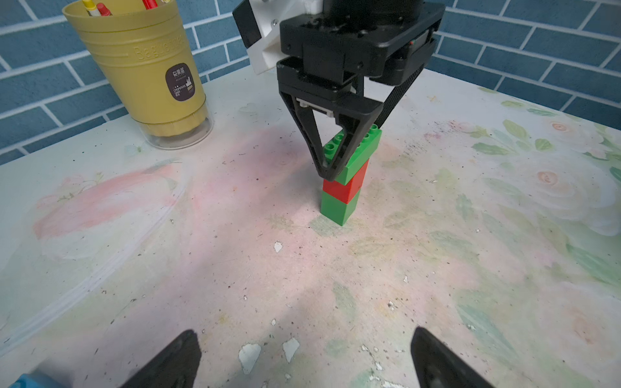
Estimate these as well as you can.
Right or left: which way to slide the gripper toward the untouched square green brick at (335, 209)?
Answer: right
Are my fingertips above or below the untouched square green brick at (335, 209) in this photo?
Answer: below
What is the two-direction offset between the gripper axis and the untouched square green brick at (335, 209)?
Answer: right: 3.5 centimetres / down: 2.5 centimetres
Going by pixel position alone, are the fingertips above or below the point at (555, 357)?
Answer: above
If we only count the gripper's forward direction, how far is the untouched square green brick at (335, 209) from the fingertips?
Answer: approximately 15.5 centimetres
